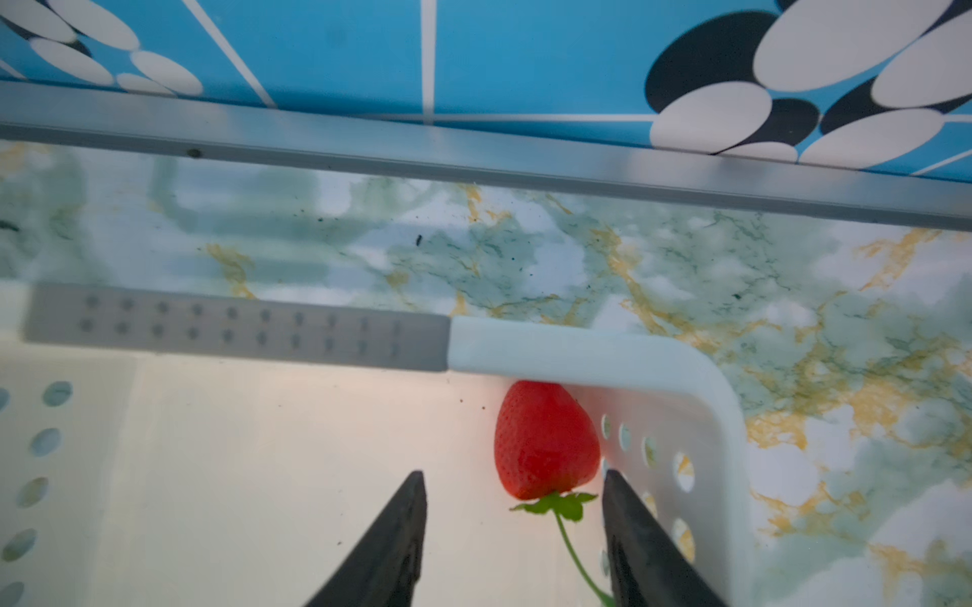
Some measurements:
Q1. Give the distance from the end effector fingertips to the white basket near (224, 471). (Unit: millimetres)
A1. 119

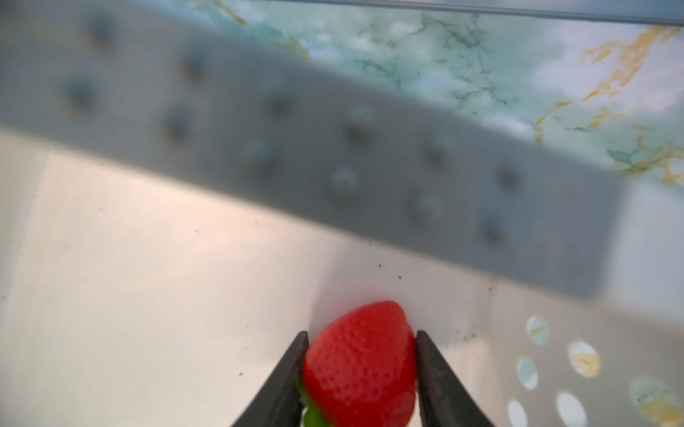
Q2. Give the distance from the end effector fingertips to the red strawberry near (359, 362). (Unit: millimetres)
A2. 22

